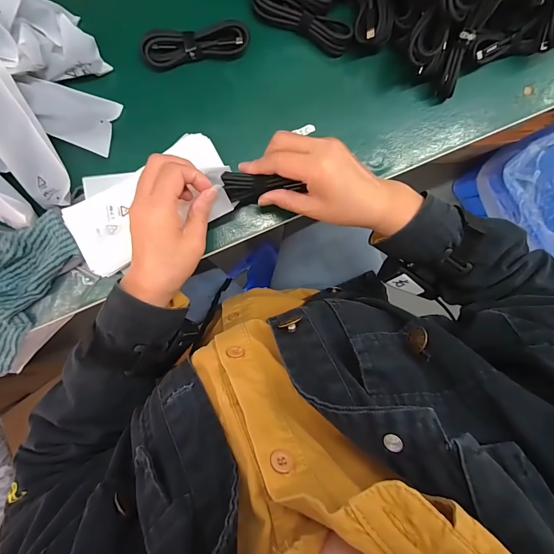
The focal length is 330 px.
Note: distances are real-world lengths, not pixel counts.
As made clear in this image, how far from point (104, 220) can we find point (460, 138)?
408 mm

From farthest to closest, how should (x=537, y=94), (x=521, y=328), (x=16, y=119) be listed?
(x=537, y=94)
(x=16, y=119)
(x=521, y=328)

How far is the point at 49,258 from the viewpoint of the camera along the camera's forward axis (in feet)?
1.130

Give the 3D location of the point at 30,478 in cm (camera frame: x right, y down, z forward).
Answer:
(-21.0, 17.1, 27.9)

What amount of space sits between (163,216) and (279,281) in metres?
0.277

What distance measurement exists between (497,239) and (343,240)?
22.9 cm

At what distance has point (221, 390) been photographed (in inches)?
8.88

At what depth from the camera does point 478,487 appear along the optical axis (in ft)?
0.465

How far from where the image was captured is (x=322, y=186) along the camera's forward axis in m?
0.294

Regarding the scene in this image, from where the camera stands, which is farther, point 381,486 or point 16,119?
point 16,119

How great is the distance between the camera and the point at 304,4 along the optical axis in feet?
1.157

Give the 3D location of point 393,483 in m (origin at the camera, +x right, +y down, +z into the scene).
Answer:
(0.046, 0.081, 0.132)

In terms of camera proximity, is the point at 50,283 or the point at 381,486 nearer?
the point at 381,486

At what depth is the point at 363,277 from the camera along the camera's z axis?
0.476m

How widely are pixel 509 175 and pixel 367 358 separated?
0.967m

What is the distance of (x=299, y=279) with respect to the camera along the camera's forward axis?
0.508 m

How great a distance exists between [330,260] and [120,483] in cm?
37.6

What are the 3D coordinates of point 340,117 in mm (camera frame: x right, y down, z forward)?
(73, -185, 389)

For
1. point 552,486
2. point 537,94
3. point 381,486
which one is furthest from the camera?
point 537,94

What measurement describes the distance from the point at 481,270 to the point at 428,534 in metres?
0.264

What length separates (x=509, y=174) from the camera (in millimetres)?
921

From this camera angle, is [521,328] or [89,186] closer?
[521,328]

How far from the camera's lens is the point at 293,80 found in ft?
1.251
